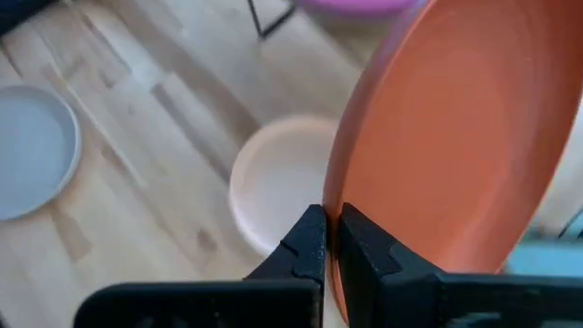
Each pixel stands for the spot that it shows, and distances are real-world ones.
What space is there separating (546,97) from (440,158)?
80mm

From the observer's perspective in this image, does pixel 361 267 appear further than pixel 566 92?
No

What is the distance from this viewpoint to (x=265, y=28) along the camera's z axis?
464mm

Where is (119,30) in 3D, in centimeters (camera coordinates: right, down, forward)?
(-26.1, -20.3, 47.6)

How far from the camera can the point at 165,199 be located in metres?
0.42

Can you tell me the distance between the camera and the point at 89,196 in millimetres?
423

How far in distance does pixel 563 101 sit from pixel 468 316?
19.4cm

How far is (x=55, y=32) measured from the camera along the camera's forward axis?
0.48 meters

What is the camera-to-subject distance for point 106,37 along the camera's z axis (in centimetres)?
47.4

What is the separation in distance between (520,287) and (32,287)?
0.53 metres

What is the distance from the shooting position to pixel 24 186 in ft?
1.41

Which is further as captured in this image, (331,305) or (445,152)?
(331,305)

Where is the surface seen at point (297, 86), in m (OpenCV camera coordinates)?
(0.009, -0.110, 0.441)

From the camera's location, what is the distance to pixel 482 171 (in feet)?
0.56

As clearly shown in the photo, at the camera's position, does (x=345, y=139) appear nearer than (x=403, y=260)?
No

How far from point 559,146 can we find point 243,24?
0.42 metres

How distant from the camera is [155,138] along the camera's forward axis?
0.44 m

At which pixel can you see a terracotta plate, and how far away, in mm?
[457,135], 153 mm
